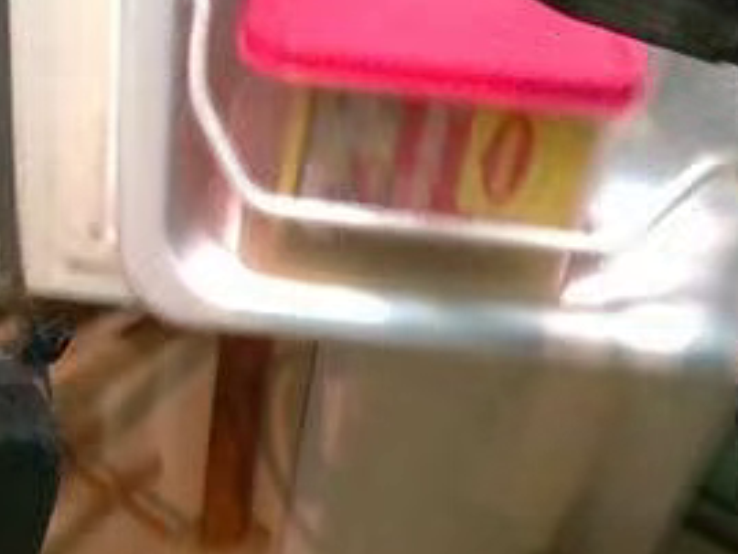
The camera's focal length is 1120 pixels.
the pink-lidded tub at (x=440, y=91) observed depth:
250 mm
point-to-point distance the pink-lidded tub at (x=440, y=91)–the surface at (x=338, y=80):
23 mm
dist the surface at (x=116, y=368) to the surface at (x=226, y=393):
119 mm
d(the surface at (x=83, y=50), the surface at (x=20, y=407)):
238 mm
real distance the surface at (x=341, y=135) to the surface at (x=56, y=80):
104 mm
